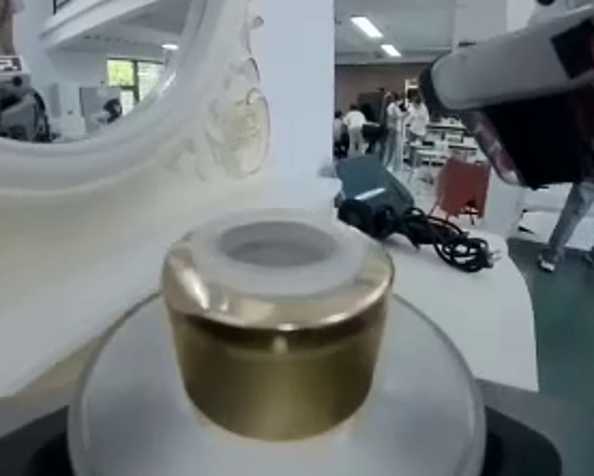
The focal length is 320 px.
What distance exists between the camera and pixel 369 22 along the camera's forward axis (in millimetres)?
3998

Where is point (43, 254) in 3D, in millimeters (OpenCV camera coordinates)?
(-216, 17, 231)

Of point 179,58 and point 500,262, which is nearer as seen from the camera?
point 179,58

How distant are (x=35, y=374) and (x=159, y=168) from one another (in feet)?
0.821

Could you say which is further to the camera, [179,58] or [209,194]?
[209,194]

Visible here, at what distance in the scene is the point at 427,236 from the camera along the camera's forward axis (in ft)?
1.553

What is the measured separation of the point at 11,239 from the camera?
8.06 inches

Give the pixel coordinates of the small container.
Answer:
(284, 472)

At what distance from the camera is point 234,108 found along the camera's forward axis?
43.2 cm

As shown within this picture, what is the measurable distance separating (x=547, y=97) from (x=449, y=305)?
0.282 metres

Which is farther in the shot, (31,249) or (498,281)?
(498,281)

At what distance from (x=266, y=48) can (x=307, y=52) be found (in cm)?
26.1

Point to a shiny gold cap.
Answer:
(277, 331)

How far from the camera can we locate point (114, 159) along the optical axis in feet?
0.896

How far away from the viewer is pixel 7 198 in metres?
0.190

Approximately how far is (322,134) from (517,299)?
71.5 centimetres

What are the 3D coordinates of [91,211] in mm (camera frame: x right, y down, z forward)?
(-192, -24, 267)

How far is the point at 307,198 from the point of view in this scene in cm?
45.4

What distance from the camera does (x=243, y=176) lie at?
488 mm
